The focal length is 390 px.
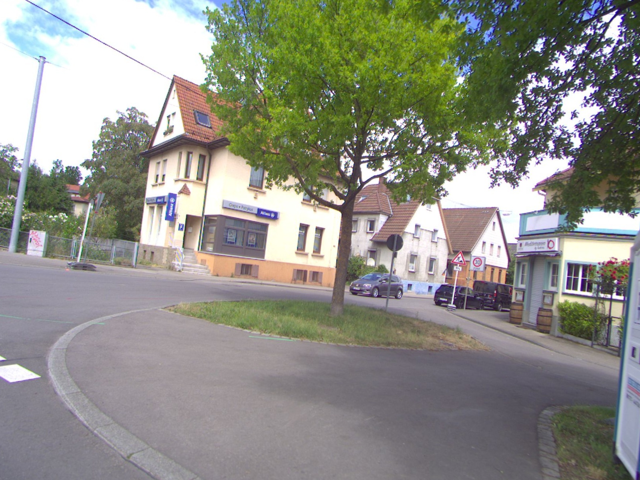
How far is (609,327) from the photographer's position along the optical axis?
14.6 metres

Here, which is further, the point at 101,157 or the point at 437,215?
the point at 101,157

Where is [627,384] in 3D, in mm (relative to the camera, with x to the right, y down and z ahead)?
(6827, 3081, 8576)

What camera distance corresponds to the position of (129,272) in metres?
17.3

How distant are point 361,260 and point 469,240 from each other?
1500 cm

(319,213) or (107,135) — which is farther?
(107,135)

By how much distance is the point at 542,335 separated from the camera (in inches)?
600

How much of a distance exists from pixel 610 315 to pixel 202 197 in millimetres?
21247

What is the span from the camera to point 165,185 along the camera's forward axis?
25831 millimetres

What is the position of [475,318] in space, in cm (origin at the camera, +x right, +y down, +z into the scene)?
(751, 365, 1888)

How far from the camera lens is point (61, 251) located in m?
18.4

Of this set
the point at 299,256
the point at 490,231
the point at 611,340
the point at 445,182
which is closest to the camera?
the point at 445,182

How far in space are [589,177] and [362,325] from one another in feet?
20.7

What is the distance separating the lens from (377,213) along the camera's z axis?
35.5 m

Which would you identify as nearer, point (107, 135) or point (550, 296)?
point (550, 296)

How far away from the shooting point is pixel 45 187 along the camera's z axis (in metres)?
62.9

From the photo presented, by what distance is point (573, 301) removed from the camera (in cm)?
1529

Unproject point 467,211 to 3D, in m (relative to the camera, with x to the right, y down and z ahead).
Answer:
(17.81, -3.37, 47.40)

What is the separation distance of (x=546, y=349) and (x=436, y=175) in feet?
24.6

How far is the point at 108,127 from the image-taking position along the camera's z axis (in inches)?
1790

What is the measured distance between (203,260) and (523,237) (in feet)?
57.2

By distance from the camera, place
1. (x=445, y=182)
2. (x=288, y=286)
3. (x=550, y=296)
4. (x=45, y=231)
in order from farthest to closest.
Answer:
(x=288, y=286)
(x=45, y=231)
(x=550, y=296)
(x=445, y=182)

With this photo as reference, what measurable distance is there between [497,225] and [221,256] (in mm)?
34544
